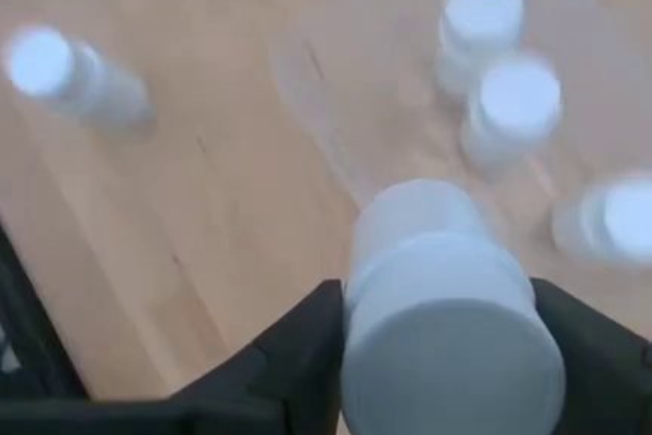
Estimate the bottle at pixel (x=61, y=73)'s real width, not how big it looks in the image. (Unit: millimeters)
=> Just about 39 mm.
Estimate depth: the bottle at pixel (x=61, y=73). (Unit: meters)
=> Somewhere near 0.244 m.
